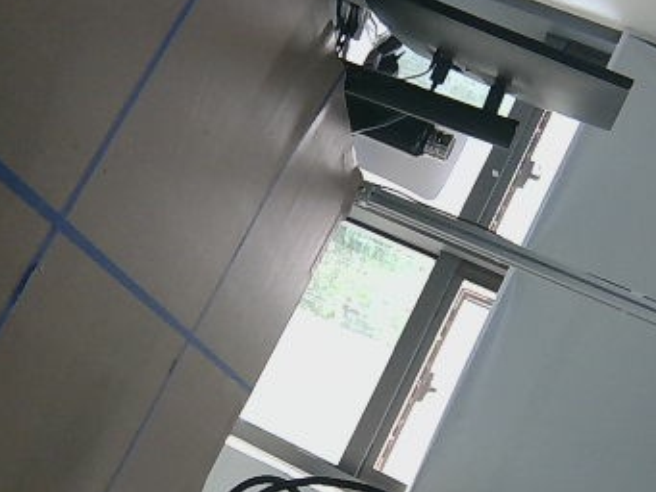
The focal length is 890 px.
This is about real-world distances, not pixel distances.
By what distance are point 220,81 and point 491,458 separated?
200.3 centimetres

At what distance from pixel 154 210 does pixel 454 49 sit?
1.511 ft

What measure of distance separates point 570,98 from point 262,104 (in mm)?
420

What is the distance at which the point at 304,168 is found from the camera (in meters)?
1.20

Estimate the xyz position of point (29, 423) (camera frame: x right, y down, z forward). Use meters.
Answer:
(-0.262, 0.156, 0.775)

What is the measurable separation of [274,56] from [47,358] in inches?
15.60

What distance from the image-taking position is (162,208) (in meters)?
0.85

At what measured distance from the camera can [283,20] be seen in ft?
3.08

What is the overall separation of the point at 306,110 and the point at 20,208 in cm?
53.3

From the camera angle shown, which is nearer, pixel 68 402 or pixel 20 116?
pixel 20 116

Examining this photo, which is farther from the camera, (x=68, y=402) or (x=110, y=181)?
(x=68, y=402)

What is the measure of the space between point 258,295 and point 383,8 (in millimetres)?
417

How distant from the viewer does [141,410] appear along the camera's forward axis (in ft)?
3.30

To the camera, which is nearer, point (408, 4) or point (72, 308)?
point (72, 308)

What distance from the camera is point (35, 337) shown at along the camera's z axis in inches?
28.52

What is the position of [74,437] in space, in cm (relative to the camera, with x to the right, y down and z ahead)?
(-25.2, 19.0, 87.5)

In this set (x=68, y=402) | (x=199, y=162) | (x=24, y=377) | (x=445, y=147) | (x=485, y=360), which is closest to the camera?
(x=24, y=377)

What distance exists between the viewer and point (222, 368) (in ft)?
4.01

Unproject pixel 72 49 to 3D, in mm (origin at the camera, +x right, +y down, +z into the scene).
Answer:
(-174, -134, 618)

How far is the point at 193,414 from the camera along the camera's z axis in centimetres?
119.0

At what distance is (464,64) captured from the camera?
117.4 cm

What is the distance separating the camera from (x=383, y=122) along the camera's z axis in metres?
1.37

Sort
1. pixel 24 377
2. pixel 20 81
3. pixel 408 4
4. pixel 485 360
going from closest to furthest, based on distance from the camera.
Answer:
pixel 20 81, pixel 24 377, pixel 408 4, pixel 485 360
